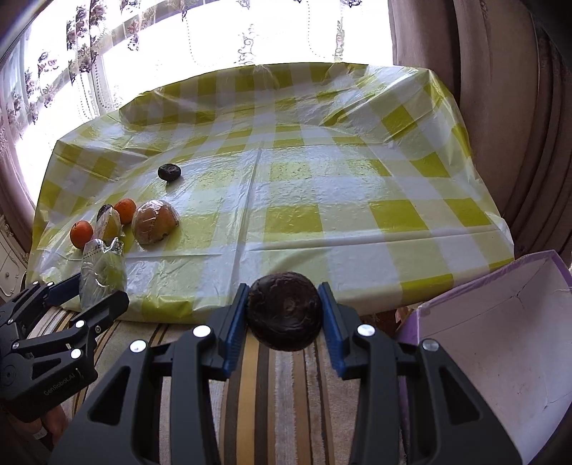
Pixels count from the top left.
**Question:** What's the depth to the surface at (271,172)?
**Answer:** 306 mm

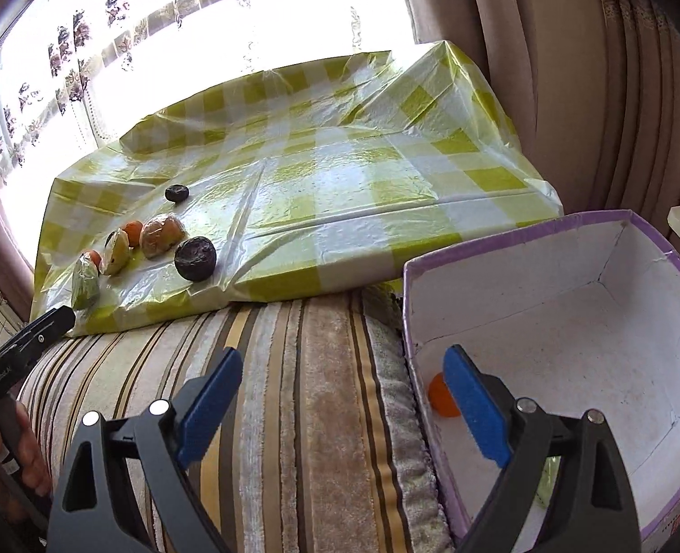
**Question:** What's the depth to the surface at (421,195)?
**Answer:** 252 mm

